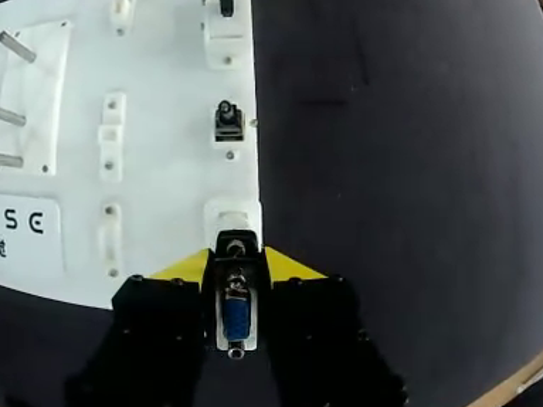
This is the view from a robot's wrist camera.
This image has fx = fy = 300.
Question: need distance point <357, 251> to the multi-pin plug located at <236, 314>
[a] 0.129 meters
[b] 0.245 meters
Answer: [a] 0.129 meters

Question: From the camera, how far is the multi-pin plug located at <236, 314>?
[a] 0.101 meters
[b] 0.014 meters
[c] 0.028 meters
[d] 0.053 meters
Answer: [a] 0.101 meters

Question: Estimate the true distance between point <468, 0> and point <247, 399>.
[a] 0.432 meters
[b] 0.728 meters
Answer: [a] 0.432 meters

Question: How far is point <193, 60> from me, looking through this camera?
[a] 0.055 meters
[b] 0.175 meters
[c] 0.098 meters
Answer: [b] 0.175 meters

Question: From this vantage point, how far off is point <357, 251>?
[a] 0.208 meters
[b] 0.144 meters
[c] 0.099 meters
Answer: [a] 0.208 meters

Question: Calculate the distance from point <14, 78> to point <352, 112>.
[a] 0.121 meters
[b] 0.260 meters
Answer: [b] 0.260 meters

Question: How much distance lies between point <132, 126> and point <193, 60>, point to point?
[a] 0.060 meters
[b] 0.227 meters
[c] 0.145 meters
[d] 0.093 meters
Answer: [a] 0.060 meters

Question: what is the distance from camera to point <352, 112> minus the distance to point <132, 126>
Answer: 0.028 meters

